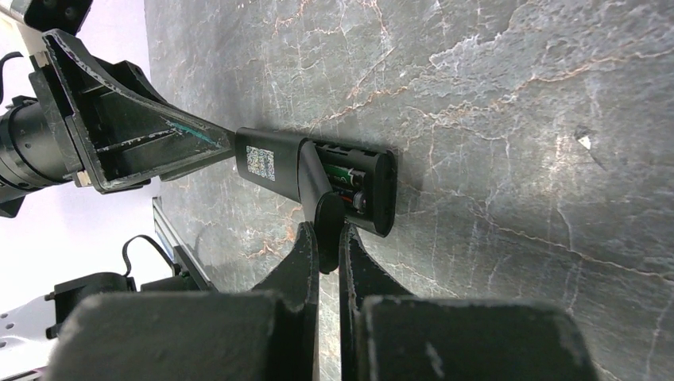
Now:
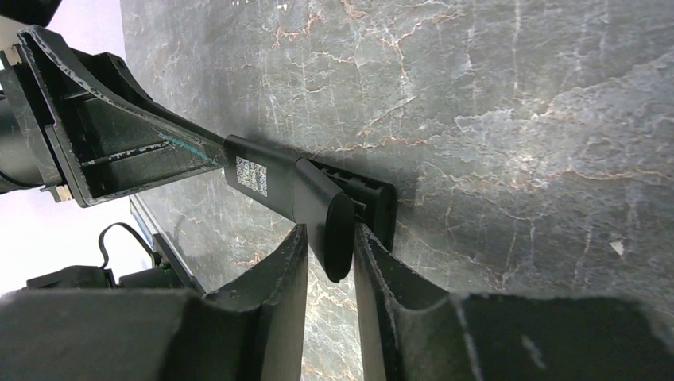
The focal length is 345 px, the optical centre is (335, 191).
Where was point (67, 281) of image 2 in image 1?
[91, 286]
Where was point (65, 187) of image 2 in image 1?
[84, 173]
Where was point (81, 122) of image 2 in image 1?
[101, 112]
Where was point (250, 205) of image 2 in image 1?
[258, 193]
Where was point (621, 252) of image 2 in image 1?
[589, 146]
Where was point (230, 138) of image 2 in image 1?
[240, 130]
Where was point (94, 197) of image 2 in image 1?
[108, 180]
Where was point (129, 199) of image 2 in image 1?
[153, 219]
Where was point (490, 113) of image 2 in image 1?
[459, 44]
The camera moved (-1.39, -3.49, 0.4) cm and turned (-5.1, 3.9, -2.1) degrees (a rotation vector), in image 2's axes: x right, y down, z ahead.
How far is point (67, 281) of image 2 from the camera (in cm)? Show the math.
In image 1: (91, 286)
Lens distortion: small
Corrected for the turn = (91, 286) rotated by (5.1, -3.9, 2.1) degrees = (56, 248)
Parallax in y = 248 - 281 = -33 px
Pixels from centre = 248 - 191 = 57 px
Depth = (focal length * move down - pixels from centre * move ahead) / parallax = (345 * (-3.49) - 57 * 0.4) / (-33) = (-1204.05 - 22.8) / (-33) = -1226.85 / (-33) = 37.2 cm
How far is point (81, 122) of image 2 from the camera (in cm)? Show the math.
In image 1: (101, 112)
Lens distortion: small
Corrected for the turn = (101, 112) rotated by (5.1, -3.9, 2.1) degrees = (62, 64)
Parallax in y = 64 - 122 = -58 px
Pixels from centre = 64 - 191 = -127 px
Depth = (focal length * move down - pixels from centre * move ahead) / parallax = (345 * (-3.49) - (-127) * 0.4) / (-58) = (-1204.05 - (-50.8)) / (-58) = -1153.25 / (-58) = 19.9 cm
